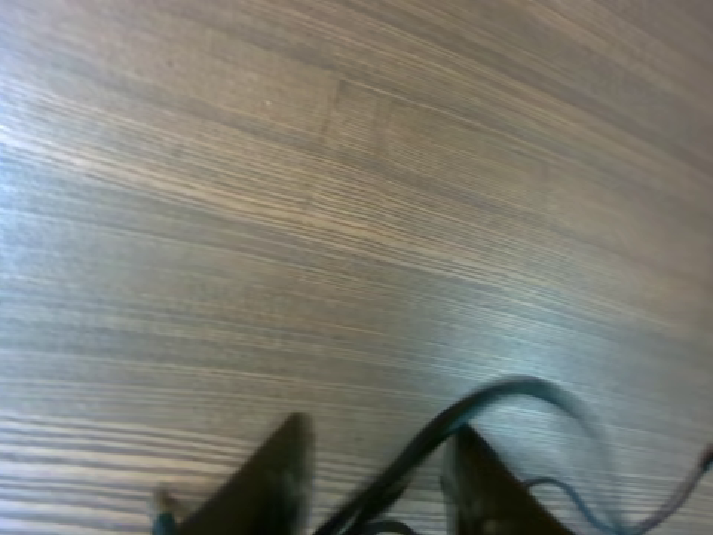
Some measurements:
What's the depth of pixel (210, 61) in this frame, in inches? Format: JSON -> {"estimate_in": 10.8}
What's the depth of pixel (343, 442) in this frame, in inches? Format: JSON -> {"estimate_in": 11.6}
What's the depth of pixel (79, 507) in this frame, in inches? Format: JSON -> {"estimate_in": 9.7}
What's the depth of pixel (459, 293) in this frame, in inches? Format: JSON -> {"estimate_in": 12.8}
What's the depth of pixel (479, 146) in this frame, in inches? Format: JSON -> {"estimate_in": 13.1}
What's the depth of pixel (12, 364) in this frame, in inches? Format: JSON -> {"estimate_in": 9.4}
